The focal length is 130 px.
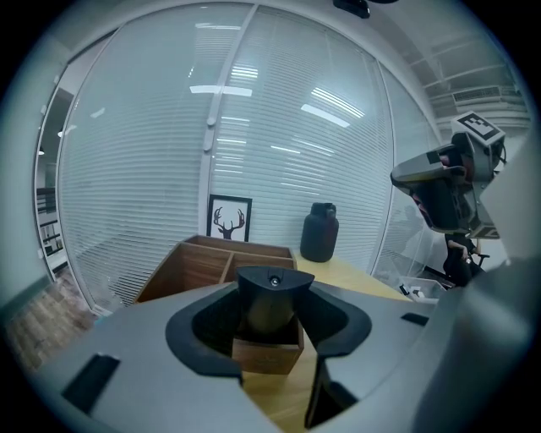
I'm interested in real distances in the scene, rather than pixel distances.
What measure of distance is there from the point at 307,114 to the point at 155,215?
30.76 inches

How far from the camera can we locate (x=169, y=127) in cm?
35.2

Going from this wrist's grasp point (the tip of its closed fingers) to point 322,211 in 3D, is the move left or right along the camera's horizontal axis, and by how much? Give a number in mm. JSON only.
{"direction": "right", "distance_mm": 171}

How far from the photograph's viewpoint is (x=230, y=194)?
47.4 centimetres

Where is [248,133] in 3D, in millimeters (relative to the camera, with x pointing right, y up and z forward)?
(-94, 331, 443)

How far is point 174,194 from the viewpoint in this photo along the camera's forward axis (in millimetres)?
410

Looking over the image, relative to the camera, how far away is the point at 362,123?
1.848ft

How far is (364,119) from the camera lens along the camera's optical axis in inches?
22.15

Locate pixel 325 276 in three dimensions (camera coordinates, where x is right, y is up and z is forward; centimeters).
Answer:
(16.4, -18.5, 35.9)

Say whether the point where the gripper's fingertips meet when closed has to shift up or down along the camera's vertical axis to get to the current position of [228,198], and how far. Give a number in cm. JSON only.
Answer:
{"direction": "up", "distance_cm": 12.1}

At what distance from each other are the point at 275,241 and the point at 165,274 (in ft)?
1.457

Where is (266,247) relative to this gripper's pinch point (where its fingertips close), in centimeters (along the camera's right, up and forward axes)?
(-1.8, -0.4, 12.8)

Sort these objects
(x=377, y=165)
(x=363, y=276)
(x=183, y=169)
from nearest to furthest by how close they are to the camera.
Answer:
(x=363, y=276), (x=183, y=169), (x=377, y=165)

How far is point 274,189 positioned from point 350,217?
0.467 meters

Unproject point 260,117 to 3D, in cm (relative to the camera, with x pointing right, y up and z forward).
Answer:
(-4.6, 40.9, 44.1)

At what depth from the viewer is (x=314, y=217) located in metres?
0.455

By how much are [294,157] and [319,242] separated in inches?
14.14

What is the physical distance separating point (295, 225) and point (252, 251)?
0.362 metres

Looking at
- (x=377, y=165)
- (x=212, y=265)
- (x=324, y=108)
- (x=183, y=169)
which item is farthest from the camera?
(x=377, y=165)

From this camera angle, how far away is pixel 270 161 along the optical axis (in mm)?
488

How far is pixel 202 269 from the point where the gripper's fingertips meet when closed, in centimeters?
15.2

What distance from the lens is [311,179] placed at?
1.801ft

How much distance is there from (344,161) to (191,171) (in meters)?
0.701

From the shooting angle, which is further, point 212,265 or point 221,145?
point 221,145

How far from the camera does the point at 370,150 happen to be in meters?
0.612

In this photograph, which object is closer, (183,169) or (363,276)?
(363,276)

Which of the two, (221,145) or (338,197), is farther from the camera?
(338,197)
